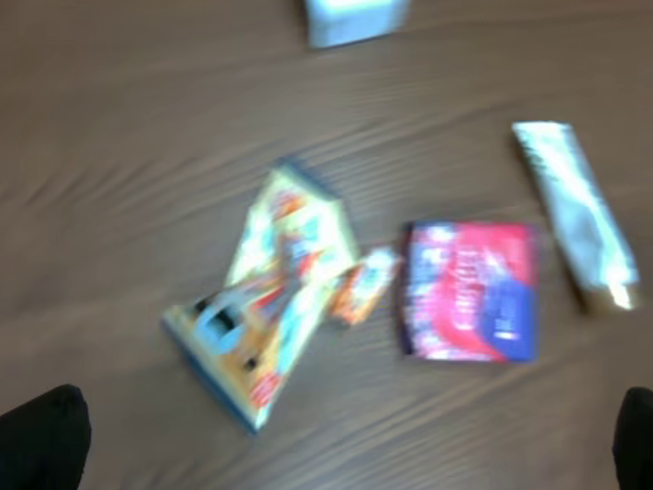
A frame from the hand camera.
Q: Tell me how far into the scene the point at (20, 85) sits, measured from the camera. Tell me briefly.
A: From where the picture was taken, the point at (20, 85) is about 49.1 cm away.
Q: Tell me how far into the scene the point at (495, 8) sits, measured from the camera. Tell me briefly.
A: From where the picture was taken, the point at (495, 8) is about 57.0 cm away.
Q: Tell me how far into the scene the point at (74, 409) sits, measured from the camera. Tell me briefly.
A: From where the picture was taken, the point at (74, 409) is about 9.4 cm away.
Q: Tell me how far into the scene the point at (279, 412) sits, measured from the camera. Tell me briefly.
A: From where the picture was taken, the point at (279, 412) is about 47.7 cm away.
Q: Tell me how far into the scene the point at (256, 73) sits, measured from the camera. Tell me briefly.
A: From where the picture was taken, the point at (256, 73) is about 52.3 cm away.
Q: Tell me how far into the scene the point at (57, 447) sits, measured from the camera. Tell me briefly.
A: From where the picture was taken, the point at (57, 447) is about 8.8 cm away.
